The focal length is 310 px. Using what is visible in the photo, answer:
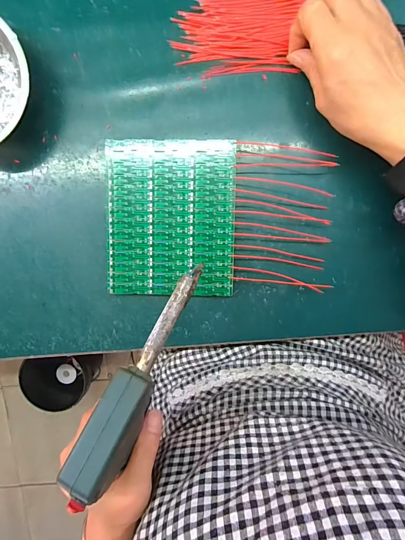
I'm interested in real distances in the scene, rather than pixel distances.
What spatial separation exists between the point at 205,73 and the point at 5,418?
1.247 m

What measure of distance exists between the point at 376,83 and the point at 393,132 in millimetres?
39

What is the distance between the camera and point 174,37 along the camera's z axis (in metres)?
0.292

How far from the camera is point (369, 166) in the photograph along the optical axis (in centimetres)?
29.0

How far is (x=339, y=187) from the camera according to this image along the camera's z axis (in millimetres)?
300

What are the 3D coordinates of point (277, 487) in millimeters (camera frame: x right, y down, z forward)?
(53, 153, 215)

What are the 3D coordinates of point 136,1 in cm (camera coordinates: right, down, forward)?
(-6.3, -25.6, 29.1)

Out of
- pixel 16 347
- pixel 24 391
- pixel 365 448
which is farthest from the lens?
pixel 24 391

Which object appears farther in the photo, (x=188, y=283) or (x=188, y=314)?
(x=188, y=314)

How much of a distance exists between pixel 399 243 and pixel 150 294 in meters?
0.255

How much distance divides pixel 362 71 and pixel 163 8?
19.5 centimetres

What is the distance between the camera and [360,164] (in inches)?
11.42

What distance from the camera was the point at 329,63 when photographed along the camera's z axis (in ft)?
0.777

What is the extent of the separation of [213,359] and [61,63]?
361mm

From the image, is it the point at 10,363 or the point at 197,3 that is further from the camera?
the point at 10,363

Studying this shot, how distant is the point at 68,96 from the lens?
0.305m

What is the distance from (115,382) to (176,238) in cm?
14.7

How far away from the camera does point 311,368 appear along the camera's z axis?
36.3 centimetres

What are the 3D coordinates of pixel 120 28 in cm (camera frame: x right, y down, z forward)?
(-7.9, -23.3, 29.6)

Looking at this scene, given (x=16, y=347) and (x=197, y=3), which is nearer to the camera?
(x=197, y=3)

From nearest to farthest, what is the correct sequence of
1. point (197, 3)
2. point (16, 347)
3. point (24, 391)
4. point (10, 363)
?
point (197, 3) → point (16, 347) → point (24, 391) → point (10, 363)

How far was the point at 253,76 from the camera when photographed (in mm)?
295

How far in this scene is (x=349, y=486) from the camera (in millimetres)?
198
